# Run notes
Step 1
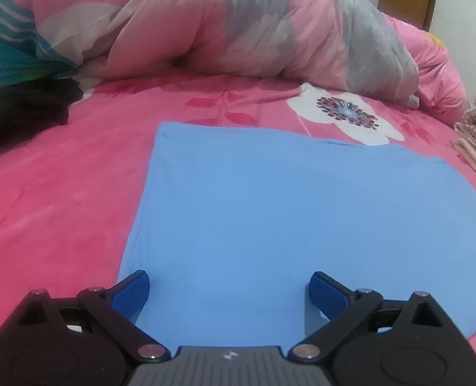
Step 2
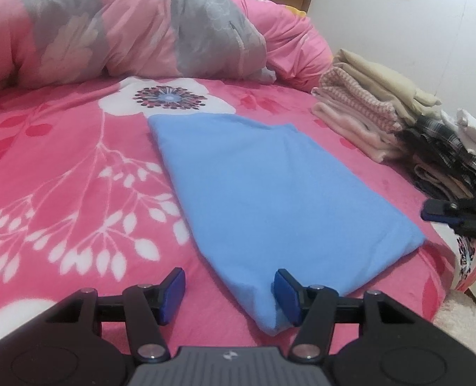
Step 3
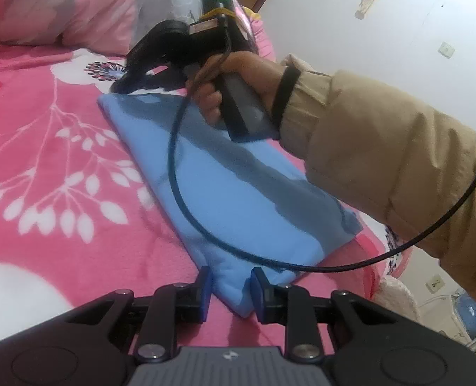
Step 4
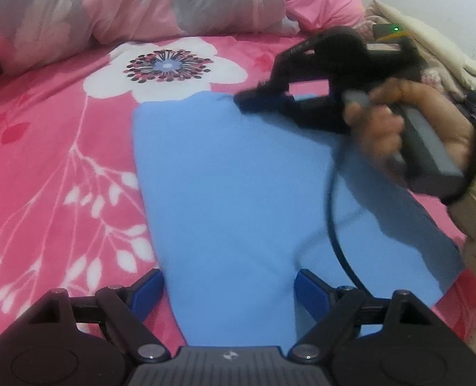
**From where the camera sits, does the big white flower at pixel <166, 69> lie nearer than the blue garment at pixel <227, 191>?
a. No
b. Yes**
a. No

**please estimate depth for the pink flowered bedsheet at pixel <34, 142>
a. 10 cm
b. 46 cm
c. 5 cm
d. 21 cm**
d. 21 cm

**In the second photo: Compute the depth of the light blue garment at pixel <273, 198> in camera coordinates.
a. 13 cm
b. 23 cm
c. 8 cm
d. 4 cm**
b. 23 cm

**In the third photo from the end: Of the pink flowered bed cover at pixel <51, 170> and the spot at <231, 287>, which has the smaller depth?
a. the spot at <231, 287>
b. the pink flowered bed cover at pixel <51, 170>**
a. the spot at <231, 287>

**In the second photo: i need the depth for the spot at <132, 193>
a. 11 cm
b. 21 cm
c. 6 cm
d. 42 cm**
b. 21 cm

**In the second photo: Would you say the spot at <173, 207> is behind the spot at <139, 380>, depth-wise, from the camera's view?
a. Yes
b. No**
a. Yes

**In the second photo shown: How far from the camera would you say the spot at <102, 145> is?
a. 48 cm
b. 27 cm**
b. 27 cm

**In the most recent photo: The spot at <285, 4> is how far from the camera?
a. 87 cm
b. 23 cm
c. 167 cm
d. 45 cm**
d. 45 cm

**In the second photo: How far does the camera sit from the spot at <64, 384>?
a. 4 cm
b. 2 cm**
a. 4 cm

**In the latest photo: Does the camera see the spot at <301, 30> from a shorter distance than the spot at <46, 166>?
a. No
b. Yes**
a. No

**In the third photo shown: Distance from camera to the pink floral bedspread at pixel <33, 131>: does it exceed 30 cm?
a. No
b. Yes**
a. No

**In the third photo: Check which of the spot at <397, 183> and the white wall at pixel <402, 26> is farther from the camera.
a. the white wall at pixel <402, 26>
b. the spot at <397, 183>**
a. the white wall at pixel <402, 26>

